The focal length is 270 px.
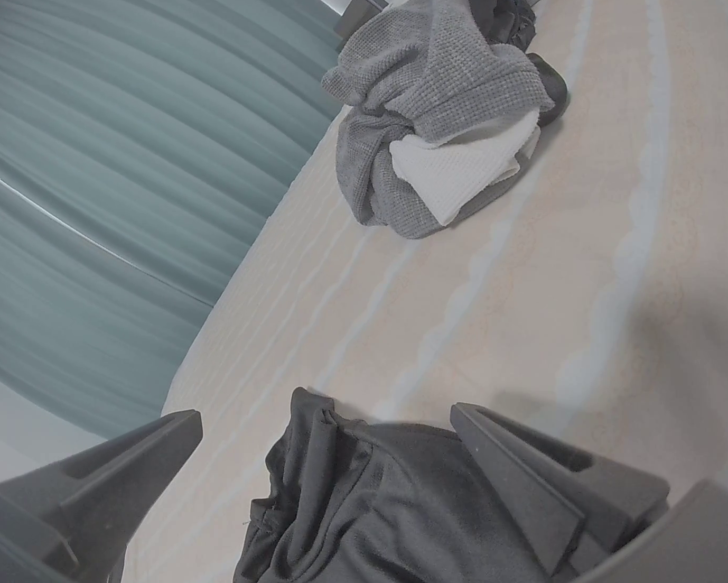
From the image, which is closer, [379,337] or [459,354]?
[459,354]

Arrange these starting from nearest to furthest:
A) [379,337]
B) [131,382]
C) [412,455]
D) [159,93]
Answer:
[412,455] → [379,337] → [159,93] → [131,382]

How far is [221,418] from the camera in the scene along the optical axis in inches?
14.45

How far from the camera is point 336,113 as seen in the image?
4.111ft

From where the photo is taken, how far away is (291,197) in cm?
80.1

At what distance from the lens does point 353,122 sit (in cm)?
24.5

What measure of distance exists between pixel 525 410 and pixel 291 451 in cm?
16.8

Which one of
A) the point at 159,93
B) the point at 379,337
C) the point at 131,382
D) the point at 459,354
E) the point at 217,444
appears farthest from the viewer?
the point at 131,382

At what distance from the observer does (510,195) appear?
16.7cm

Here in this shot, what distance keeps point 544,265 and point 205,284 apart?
1.553m

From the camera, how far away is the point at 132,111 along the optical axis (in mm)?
842

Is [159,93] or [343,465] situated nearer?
[343,465]

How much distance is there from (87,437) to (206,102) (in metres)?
2.528

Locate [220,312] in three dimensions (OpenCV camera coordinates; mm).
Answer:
(-477, 76, 837)

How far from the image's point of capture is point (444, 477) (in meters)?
0.104

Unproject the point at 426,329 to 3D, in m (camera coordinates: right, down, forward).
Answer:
(0.040, 0.024, 0.173)

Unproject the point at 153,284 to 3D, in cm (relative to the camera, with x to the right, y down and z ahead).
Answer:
(-115.0, -2.8, 123.3)

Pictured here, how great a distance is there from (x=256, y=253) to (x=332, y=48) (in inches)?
47.18

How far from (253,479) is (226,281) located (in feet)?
4.421

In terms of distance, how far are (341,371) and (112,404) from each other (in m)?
2.271

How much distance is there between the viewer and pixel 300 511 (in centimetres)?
14.8

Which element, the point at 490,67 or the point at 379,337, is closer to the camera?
the point at 490,67

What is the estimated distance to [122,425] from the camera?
58.53 inches
